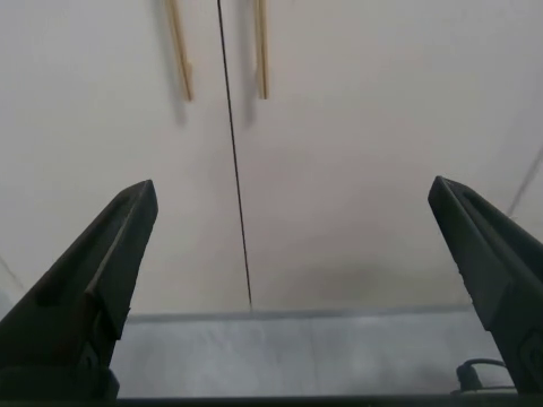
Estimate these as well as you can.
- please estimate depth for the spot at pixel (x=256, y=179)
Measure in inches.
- ~19.0 in
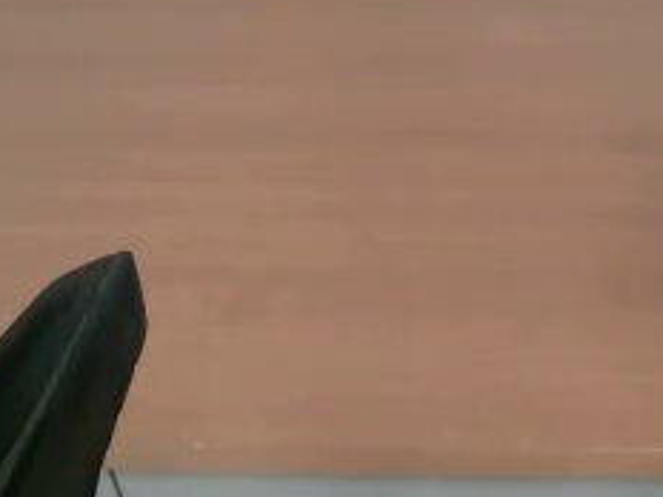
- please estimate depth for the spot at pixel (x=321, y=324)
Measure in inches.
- ~18.1 in
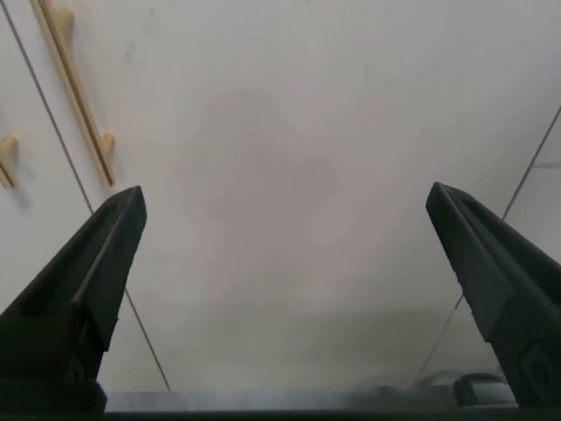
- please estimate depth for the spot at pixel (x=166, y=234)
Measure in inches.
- ~13.2 in
